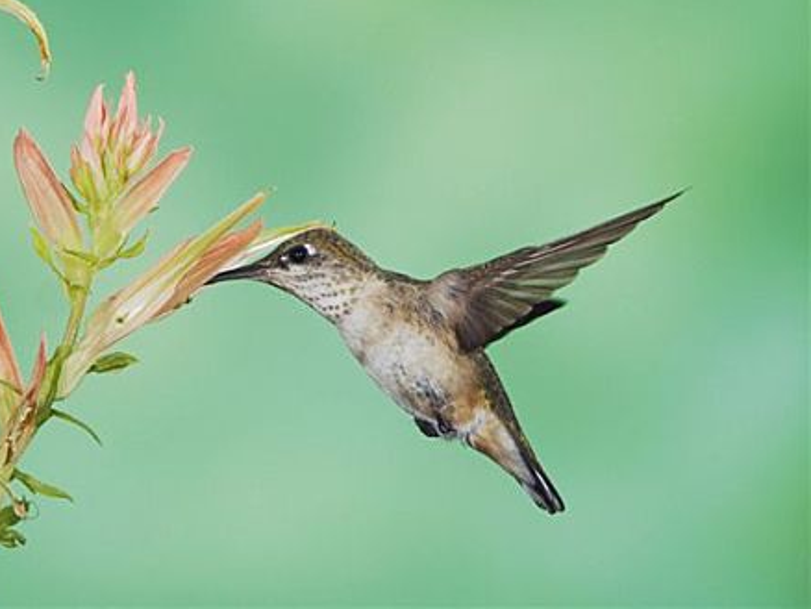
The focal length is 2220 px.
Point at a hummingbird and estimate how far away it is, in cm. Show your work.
Pixel: (439, 330)
Edges: (217, 274), (543, 315)
Apparent span = √((543 - 217)² + (315 - 274)²) = 329 px
Physical span ≈ 7.6 cm
Depth = focal length × physical span / apparent span = 2220 × 7.6 / 329 = 51.3 cm
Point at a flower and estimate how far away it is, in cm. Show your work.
Pixel: (160, 289)
Edges: (58, 393), (265, 197)
Apparent span = √((265 - 58)² + (393 - 197)²) = 285 px
Physical span ≈ 4.8 cm
Depth = focal length × physical span / apparent span = 2220 × 4.8 / 285 = 37.4 cm
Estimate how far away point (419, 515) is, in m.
0.610
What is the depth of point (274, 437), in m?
0.604
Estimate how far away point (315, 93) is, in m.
0.607
